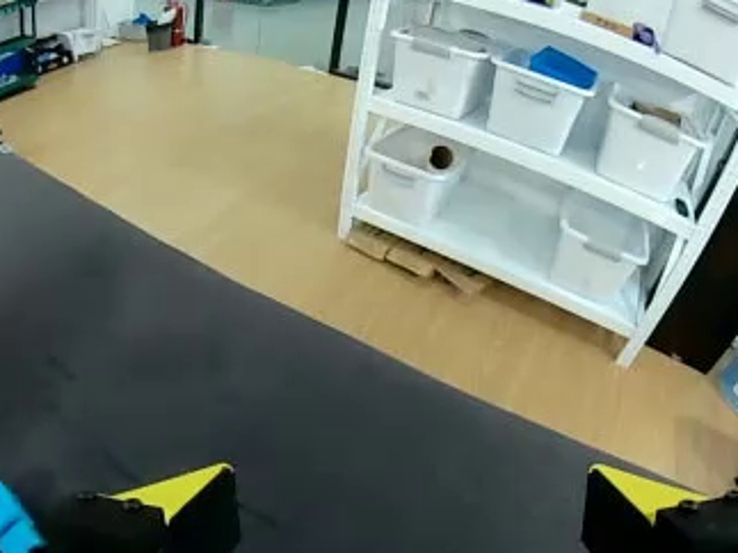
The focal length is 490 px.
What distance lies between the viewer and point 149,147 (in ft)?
7.16

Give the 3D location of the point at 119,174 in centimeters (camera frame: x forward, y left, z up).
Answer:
(197.3, 114.7, 47.1)

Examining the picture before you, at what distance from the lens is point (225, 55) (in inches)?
134.44

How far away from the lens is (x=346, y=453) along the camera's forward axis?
345mm

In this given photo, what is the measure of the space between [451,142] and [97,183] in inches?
60.33

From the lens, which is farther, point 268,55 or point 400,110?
point 268,55

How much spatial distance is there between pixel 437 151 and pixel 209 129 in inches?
59.01

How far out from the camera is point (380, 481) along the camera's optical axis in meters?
0.33

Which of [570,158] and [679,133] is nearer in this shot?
[679,133]

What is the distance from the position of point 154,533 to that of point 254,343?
1.167ft

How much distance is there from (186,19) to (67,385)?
160.23 inches

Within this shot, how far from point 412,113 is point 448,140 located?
212 mm

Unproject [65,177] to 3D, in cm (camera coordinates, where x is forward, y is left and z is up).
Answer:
(191.6, 143.9, 47.9)

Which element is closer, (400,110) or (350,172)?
(400,110)

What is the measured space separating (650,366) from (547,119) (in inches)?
36.25

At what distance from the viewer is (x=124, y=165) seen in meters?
2.03

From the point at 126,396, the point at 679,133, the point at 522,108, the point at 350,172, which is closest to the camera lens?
the point at 126,396

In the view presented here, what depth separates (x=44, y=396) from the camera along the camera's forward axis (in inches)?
13.29

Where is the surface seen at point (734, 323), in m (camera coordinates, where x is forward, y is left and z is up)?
(1.294, -1.232, -0.145)

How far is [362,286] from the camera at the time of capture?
160.4 centimetres

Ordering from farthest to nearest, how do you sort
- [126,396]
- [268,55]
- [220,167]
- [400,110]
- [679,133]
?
[268,55] → [220,167] → [400,110] → [679,133] → [126,396]

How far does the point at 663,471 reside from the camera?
3.682 ft

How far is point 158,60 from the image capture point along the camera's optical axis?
10.648ft
